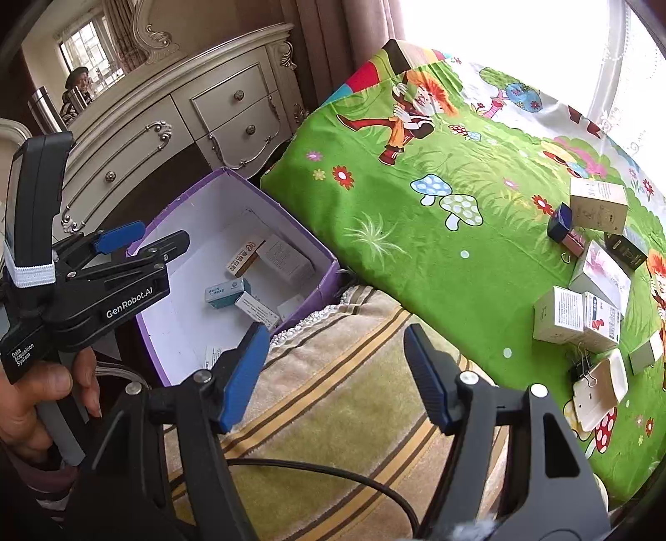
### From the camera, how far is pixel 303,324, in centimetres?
20.9 centimetres

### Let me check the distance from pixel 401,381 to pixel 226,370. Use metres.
0.110 metres

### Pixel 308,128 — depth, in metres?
0.334 metres

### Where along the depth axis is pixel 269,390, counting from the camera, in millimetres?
138 millimetres

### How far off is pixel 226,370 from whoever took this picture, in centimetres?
7.7 centimetres

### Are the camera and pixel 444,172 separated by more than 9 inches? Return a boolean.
true

